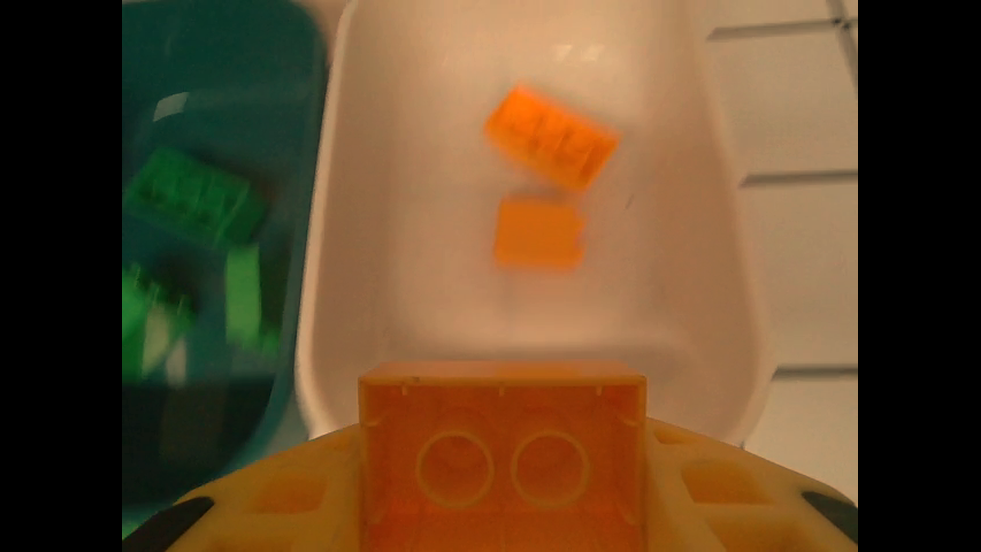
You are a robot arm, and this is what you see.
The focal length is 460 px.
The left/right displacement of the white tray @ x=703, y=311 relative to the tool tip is 8.7 cm to the right.
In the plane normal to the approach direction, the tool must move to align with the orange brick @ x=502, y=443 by 0.0 cm to the right and 1.2 cm up.
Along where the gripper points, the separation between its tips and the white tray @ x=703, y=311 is 9.6 cm.
